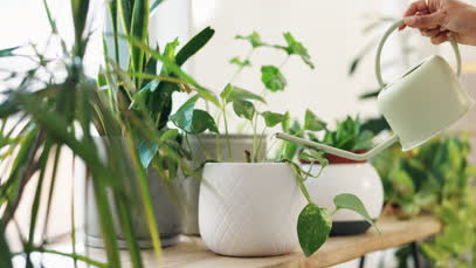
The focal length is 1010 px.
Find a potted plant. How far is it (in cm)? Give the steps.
Pixel: (261, 180)
Opposite edges: (252, 35), (266, 255)
Apparent size = √((266 - 252)² + (255 - 35)²) = 220 px
True size ≈ 34.6 cm
Distance from the camera = focal length · true size / apparent size = 1010 · 34.6 / 220 = 158.8 cm
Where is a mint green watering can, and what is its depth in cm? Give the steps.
Pixel: (412, 104)
Opposite edges: (299, 144), (461, 69)
Apparent size = √((461 - 299)² + (144 - 69)²) = 179 px
True size ≈ 28.0 cm
Distance from the camera = focal length · true size / apparent size = 1010 · 28.0 / 179 = 158.0 cm
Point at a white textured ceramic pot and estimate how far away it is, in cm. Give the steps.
Pixel: (249, 208)
Opposite edges: (200, 200), (297, 217)
Apparent size = √((297 - 200)² + (217 - 200)²) = 98 px
True size ≈ 15.4 cm
Distance from the camera = focal length · true size / apparent size = 1010 · 15.4 / 98 = 158.7 cm
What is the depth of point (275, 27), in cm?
238.7
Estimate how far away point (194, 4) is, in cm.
214.3
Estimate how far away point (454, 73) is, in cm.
162.2
